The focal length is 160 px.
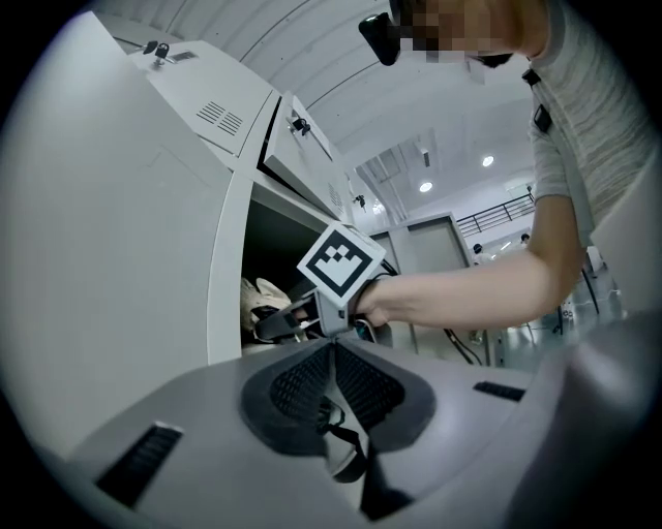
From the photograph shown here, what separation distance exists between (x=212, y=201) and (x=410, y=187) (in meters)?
5.316

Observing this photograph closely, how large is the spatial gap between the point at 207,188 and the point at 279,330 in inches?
7.02

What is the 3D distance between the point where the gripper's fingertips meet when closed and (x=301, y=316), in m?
0.081

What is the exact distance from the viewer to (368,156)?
1.261 metres

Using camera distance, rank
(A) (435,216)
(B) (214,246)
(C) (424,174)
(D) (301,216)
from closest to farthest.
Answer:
(B) (214,246)
(D) (301,216)
(A) (435,216)
(C) (424,174)

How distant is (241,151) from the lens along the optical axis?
0.169 m

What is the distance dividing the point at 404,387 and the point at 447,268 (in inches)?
11.87

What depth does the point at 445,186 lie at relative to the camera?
4.030 meters

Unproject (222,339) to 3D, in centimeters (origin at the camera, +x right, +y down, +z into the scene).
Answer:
(-8.7, 6.0, 10.4)

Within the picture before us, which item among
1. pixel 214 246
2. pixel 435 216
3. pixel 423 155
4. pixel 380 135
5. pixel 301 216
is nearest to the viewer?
pixel 214 246

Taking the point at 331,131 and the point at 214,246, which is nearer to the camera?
the point at 214,246

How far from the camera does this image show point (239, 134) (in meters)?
0.171

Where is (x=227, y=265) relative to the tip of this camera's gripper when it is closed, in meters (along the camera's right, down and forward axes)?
(-0.102, -0.053, 0.017)

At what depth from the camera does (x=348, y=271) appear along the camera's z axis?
0.151 m

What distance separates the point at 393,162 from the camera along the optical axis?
3428 mm

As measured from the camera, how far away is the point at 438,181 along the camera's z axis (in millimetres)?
3886

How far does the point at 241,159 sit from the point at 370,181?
13.743 feet

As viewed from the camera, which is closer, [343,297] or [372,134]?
[343,297]

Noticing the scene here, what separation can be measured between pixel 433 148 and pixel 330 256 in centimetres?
480.2

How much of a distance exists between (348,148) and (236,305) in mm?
1641

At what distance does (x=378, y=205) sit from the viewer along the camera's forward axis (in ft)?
3.028

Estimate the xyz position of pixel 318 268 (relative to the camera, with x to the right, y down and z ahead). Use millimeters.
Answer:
(-13, 3, 159)

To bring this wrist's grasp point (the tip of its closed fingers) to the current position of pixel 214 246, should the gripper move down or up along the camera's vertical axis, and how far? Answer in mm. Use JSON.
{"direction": "up", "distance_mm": 70}

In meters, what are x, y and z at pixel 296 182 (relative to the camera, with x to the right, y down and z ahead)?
(-0.054, -0.130, 0.225)

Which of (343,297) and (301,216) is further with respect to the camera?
(301,216)

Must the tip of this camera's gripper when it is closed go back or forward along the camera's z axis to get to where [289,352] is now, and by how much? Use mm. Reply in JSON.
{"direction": "back", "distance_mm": 28}

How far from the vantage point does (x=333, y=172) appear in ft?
1.297
